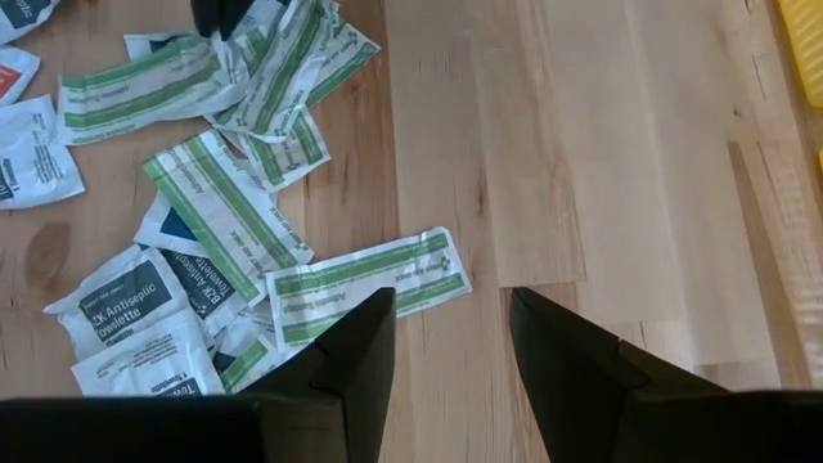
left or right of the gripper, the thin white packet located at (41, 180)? Left.
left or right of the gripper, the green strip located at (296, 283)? Left.
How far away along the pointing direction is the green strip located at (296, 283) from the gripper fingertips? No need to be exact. Approximately 0.07 meters.
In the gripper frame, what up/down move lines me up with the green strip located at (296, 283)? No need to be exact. Down 0.03 meters.
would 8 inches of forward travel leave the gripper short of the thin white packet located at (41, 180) No.
